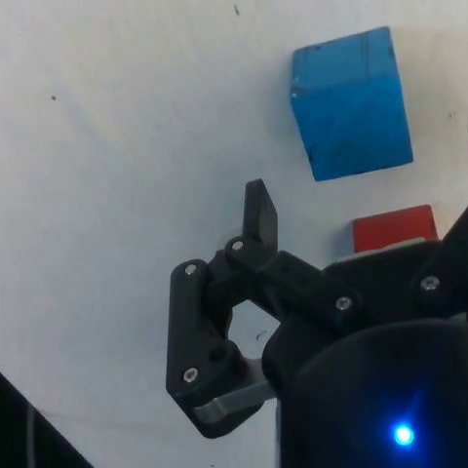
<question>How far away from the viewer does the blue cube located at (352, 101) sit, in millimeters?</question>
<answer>About 261 mm</answer>
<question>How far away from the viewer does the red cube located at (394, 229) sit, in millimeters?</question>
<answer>About 357 mm</answer>
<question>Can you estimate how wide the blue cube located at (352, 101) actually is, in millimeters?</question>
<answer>About 48 mm</answer>
